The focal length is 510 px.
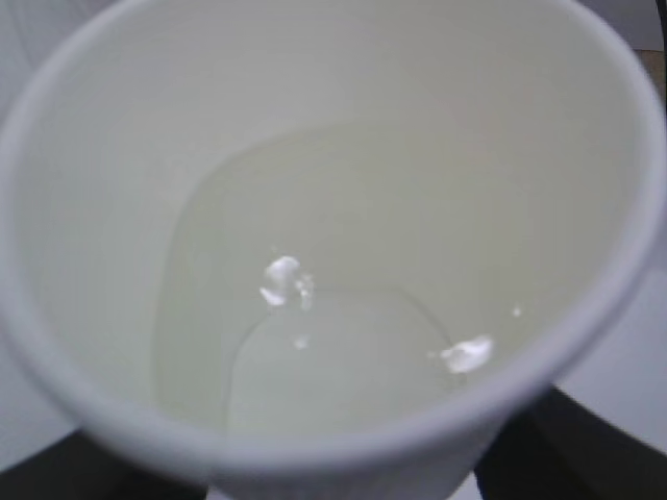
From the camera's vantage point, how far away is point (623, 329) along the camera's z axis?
277 mm

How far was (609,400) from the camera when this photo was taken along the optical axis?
9.91 inches

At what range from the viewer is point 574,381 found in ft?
0.854

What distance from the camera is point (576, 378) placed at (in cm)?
26.1

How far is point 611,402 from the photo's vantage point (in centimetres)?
25.1

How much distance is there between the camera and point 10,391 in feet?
0.923

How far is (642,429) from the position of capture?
0.790ft

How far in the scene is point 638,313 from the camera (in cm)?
28.3
